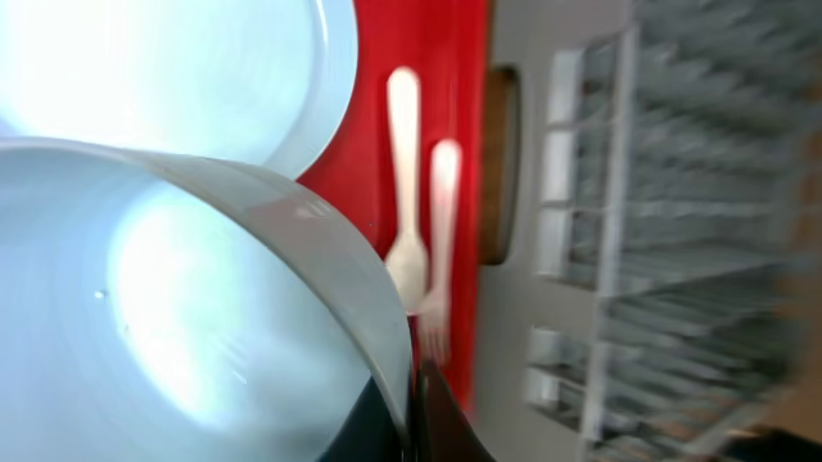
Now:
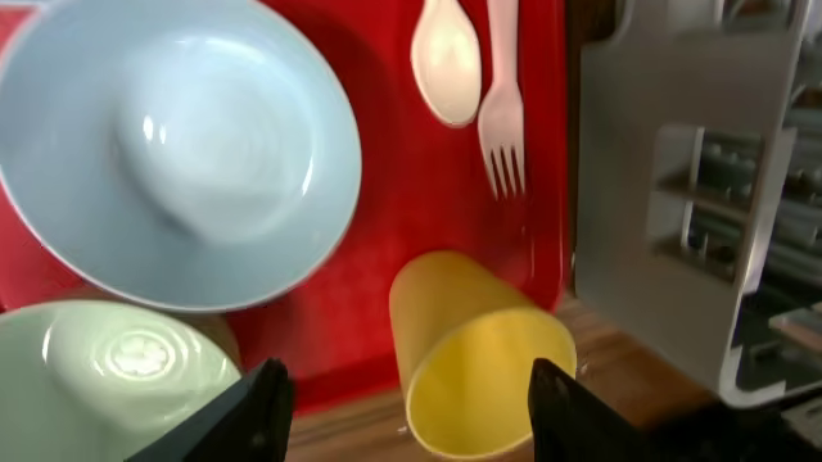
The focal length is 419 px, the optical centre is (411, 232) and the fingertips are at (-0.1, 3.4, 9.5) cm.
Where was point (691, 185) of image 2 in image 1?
[553, 366]
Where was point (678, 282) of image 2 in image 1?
[547, 432]
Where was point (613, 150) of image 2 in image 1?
[502, 336]
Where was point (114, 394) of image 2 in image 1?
out of view
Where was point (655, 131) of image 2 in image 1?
[530, 329]
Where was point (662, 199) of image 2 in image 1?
[536, 374]
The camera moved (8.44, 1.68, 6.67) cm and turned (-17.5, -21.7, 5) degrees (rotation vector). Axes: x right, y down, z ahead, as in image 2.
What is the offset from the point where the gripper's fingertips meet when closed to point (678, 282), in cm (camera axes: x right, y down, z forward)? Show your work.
In image 1: (547, 432)
Lens distortion: small
Without the rotation = (547, 432) rotated by (17.5, 21.7, -5) degrees = (748, 296)
Disparity in x = 748 - 678 = 70 px
Pixels from centre = 748 - 411 = 337 px
Depth = (focal length * move right - pixels from centre * move ahead) / disparity = (419 * 8.44 - 337 * 6.67) / 70 = (3536.36 - 2247.79) / 70 = 1288.57 / 70 = 18.4 cm
Right of the camera: about 11.9 cm
Down from the camera: about 2.3 cm
Offset = (right, down, depth) - fingertips = (11.9, 2.3, 18.4) - (-0.1, 3.4, 9.5) = (12.0, -1.1, 8.9) cm
Between the fingers? no
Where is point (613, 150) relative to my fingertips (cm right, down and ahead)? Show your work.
In image 1: (502, 336)
Lens distortion: small
Without the rotation = (502, 336) rotated by (17.5, 21.7, -5) degrees = (693, 194)
Disparity in x = 693 - 613 = 80 px
Pixels from centre = 693 - 411 = 282 px
Depth = (focal length * move right - pixels from centre * move ahead) / disparity = (419 * 8.44 - 282 * 6.67) / 80 = (3536.36 - 1880.94) / 80 = 1655.42 / 80 = 20.7 cm
Right of the camera = (x - centre x) * depth / focal length = (613 - 411) * 20.7 / 419 = 10.0 cm
Down from the camera = (y - centre y) * depth / focal length = (150 - 232) * 20.7 / 419 = -4.1 cm
Offset = (right, down, depth) - fingertips = (10.0, -4.1, 20.7) - (-0.1, 3.4, 9.5) = (10.1, -7.5, 11.2) cm
Between the fingers? no
